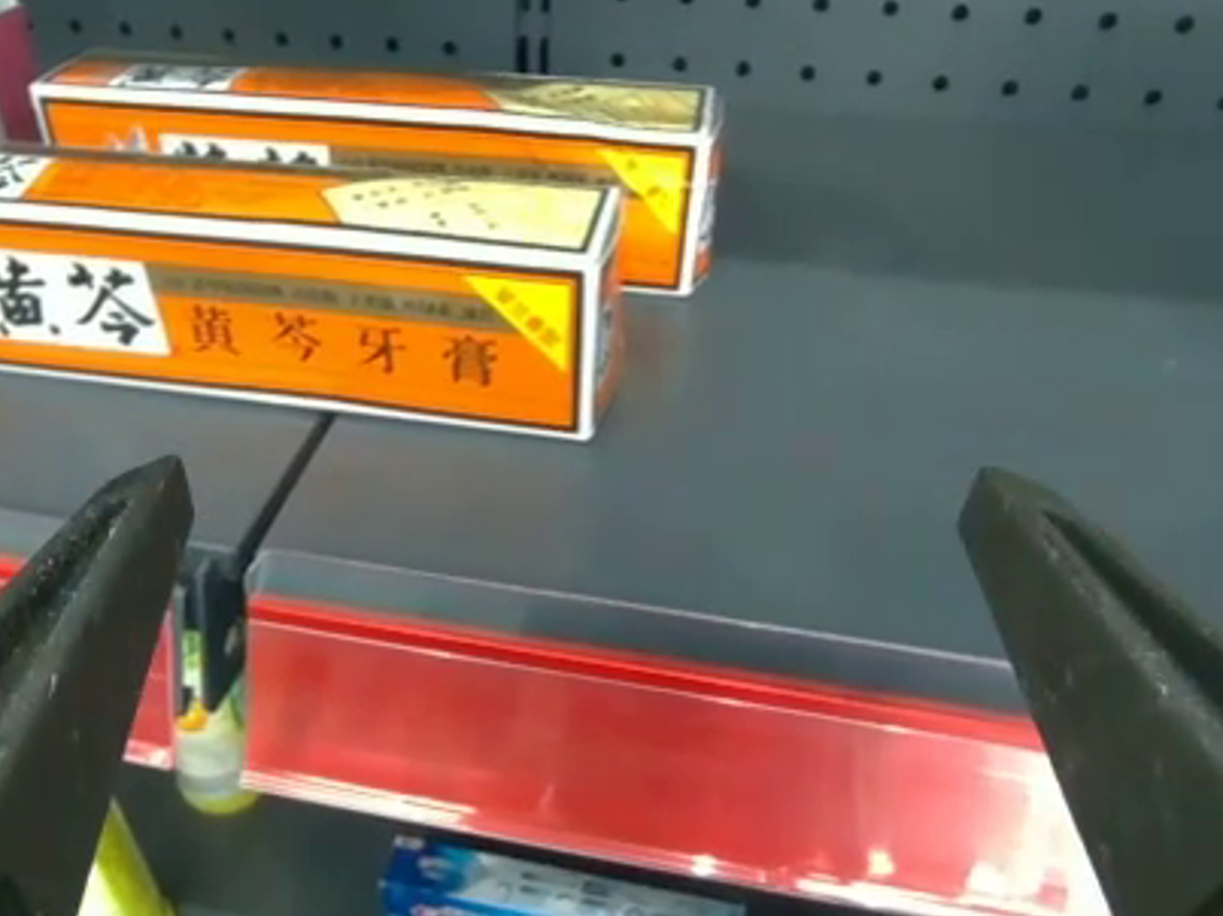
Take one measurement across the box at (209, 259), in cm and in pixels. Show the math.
Real size ≈ 5.2 cm
Endpoints: (200, 390), (216, 166)
Apparent size = √((216 − 200)² + (390 − 166)²) = 225 px
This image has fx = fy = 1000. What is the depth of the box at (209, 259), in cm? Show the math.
Depth = focal length × real size ÷ apparent size = 1000 × 5.2 ÷ 225 = 23.1 cm
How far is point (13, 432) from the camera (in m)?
0.23
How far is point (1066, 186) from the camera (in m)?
0.33
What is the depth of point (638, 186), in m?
0.26
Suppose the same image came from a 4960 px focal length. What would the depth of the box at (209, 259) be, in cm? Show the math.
Depth = focal length × real size ÷ apparent size = 4960 × 5.2 ÷ 225 = 114.6 cm
